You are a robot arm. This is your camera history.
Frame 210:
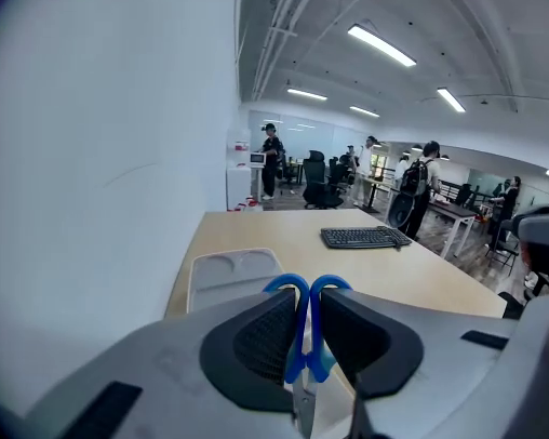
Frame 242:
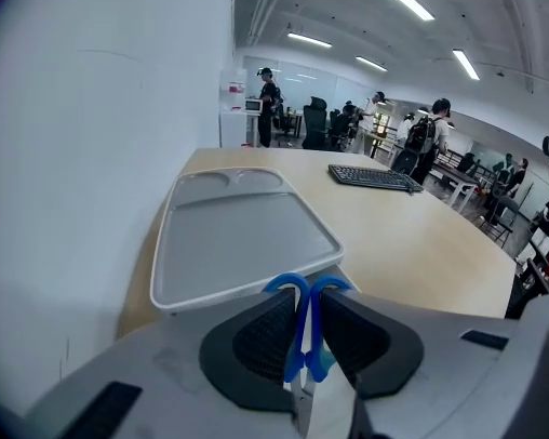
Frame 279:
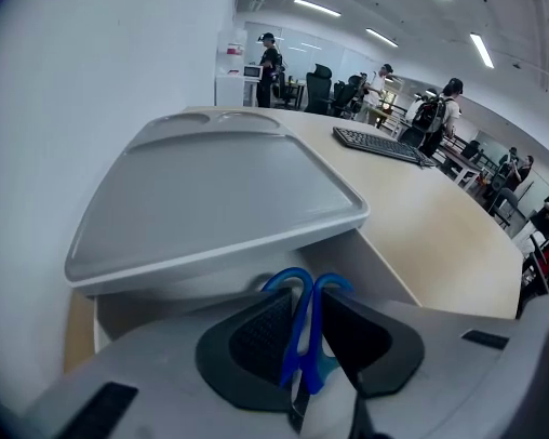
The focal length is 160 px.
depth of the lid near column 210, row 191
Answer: around 0.10 m
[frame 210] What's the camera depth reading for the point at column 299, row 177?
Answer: around 4.97 m
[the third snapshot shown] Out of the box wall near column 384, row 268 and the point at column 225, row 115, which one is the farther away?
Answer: the point at column 225, row 115
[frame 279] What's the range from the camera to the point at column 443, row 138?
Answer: around 1.21 m
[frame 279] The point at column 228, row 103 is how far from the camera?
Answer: around 1.44 m
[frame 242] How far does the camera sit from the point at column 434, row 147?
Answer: around 1.24 m
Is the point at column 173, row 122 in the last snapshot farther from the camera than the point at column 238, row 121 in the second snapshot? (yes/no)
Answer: no
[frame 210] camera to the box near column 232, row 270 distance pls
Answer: around 0.35 m
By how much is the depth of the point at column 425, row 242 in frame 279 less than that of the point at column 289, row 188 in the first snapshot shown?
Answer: 4.41 m
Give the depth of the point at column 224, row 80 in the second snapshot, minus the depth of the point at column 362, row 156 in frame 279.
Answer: 0.93 m
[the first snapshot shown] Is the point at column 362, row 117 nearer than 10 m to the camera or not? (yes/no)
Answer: yes
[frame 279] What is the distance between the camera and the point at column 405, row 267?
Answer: around 0.16 m
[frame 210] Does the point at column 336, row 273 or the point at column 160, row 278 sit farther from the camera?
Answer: the point at column 336, row 273
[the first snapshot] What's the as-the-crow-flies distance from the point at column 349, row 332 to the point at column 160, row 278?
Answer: around 0.42 m
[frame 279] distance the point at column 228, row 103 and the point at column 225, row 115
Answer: around 1.65 m
